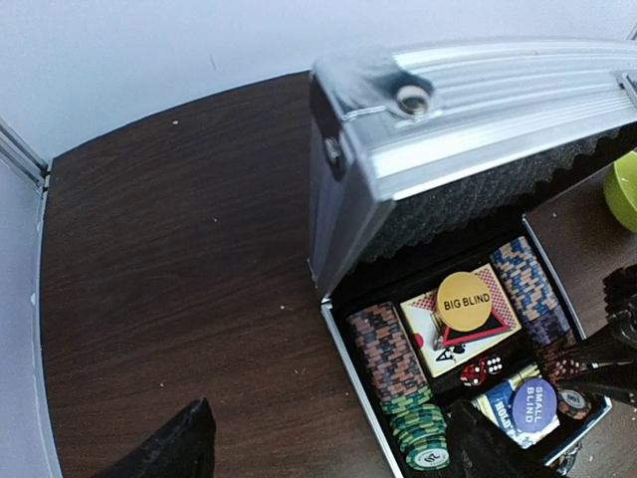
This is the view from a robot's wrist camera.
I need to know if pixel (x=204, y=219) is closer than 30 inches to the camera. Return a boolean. true
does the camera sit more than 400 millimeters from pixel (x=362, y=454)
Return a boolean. false
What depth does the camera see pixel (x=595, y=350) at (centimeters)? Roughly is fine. I'd say 18 centimeters.
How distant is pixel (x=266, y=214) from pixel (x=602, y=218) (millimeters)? Straight line: 399 millimeters.
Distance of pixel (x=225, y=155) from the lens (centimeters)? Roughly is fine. Looks like 35 centimeters.
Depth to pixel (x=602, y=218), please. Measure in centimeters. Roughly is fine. 32 centimeters.
